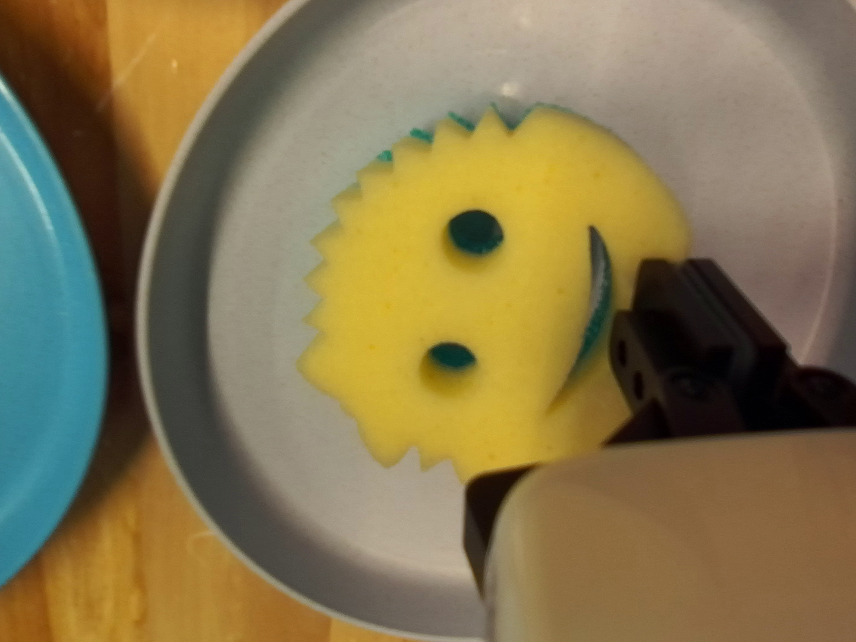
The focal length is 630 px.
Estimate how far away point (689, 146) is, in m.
0.20
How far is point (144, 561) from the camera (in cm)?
23.3
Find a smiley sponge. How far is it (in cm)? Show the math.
Location: (451, 279)
Edges: (420, 463), (550, 108)
Apparent size = √((550 − 420)² + (463 − 108)²) = 378 px
True size ≈ 9.9 cm
Depth = focal length × true size / apparent size = 630 × 9.9 / 378 = 16.5 cm
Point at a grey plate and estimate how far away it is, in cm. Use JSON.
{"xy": [748, 88], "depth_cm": 19.7}
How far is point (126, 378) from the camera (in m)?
0.20
